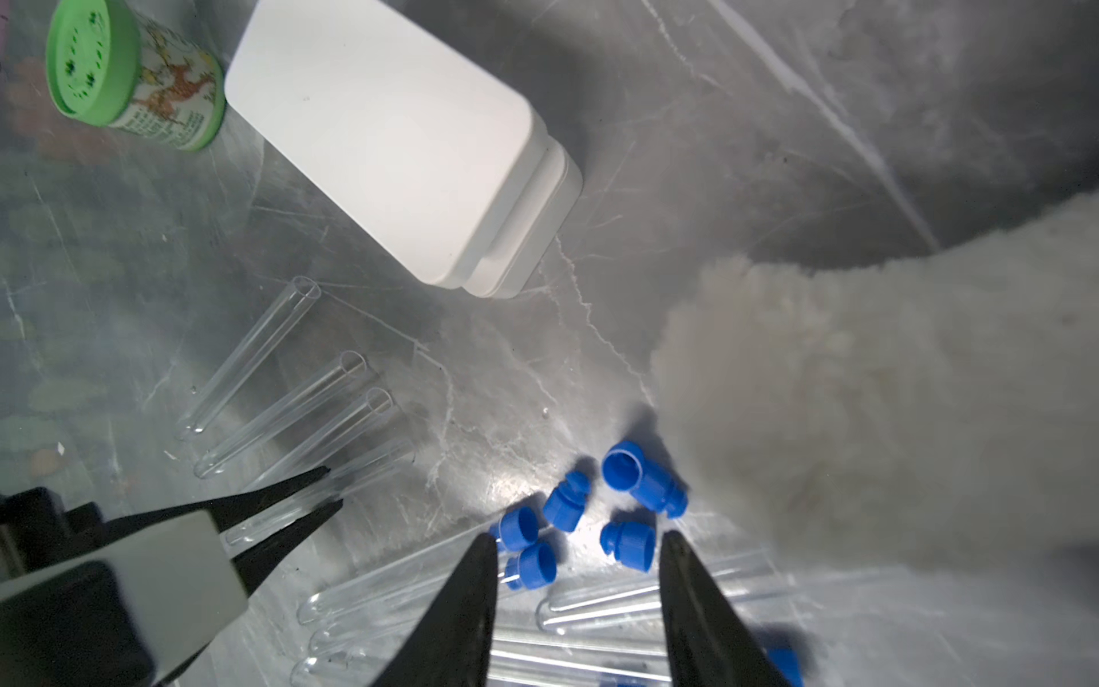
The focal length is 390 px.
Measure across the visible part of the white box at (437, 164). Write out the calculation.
True span ≈ 14.8 cm
Opposite edges: (243, 35), (550, 240)
Span in the image = √((550 - 243)² + (240 - 35)²) = 369 px
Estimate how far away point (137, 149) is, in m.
0.283
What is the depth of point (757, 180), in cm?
14.6
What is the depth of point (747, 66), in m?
0.147
